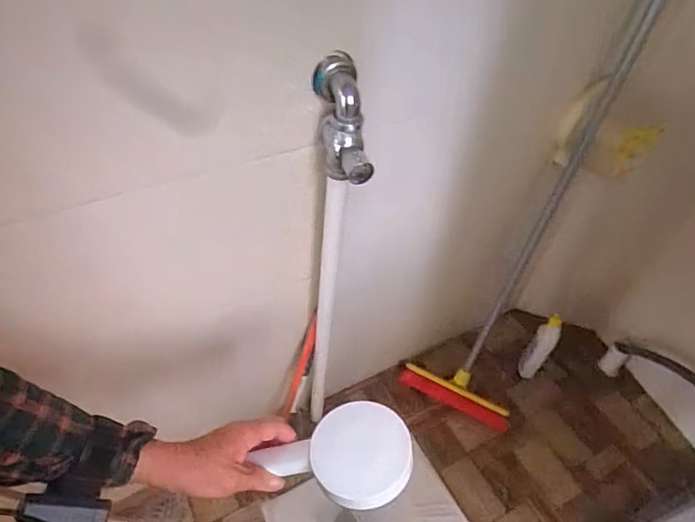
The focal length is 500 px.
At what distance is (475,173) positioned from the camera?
1.081 m

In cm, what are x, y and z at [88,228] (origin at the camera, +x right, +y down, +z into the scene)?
(-32.8, -4.1, 62.2)

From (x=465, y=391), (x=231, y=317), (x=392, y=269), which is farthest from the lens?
(x=465, y=391)

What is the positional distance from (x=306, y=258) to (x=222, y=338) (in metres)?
0.227

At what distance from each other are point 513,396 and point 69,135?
131.1 centimetres

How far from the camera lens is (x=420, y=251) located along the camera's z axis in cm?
118.5

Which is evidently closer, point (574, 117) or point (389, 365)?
point (574, 117)

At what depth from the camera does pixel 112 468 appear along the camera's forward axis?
17.32 inches

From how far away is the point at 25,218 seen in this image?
0.574 metres

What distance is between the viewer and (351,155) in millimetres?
664

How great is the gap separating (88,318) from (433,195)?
0.708m

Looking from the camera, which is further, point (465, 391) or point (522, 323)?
point (522, 323)

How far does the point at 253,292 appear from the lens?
91.7cm

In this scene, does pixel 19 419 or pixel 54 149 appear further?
pixel 54 149

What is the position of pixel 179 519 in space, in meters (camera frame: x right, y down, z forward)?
(-0.401, 0.612, 1.177)

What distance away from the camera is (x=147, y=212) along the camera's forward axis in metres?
0.676

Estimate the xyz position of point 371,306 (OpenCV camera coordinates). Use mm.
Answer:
(56, 111, 1223)

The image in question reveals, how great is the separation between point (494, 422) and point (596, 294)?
20.85 inches

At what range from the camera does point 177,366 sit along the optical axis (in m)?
0.948

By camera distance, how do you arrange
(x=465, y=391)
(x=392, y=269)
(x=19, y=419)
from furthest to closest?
(x=465, y=391) > (x=392, y=269) > (x=19, y=419)

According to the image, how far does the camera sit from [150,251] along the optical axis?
0.758 m

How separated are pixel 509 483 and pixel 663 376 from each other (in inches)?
21.01

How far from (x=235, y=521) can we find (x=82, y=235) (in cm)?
82.1
